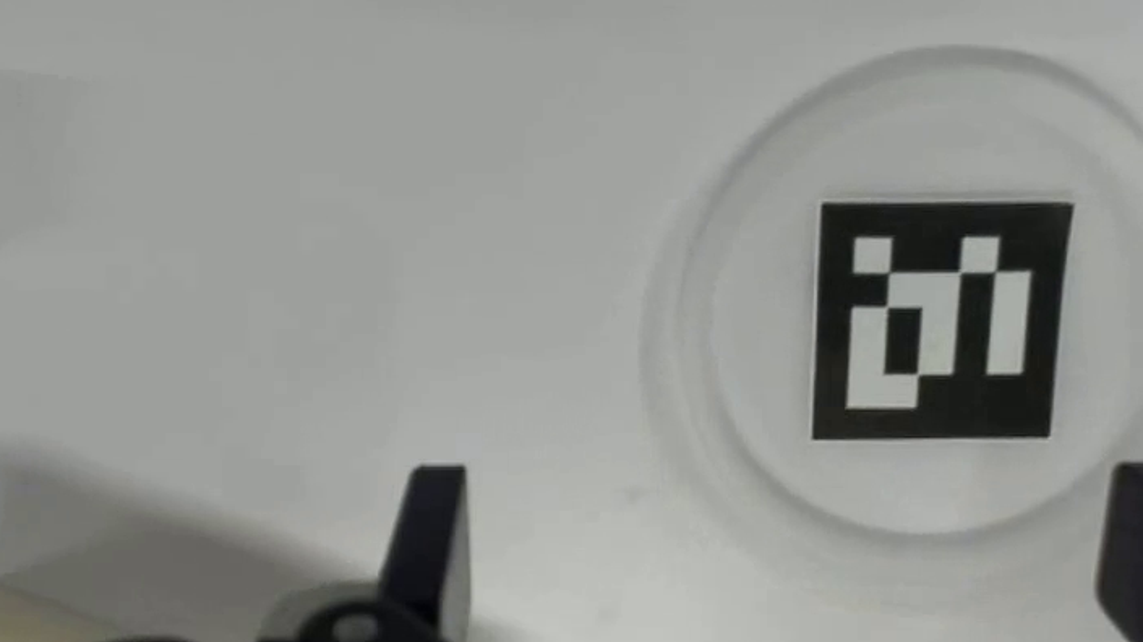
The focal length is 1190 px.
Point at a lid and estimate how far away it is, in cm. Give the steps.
Position in the image: (929, 315)
Opposite edges: (762, 552), (1105, 93)
Span in pixels = √((1105 - 762)² + (552 - 93)²) = 573 px
Actual span ≈ 12.8 cm
Distance = focal length · actual span / span in pixels = 1190 · 12.8 / 573 = 26.6 cm
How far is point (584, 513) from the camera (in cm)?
28.2
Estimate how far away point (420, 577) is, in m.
0.127
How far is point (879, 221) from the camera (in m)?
0.265
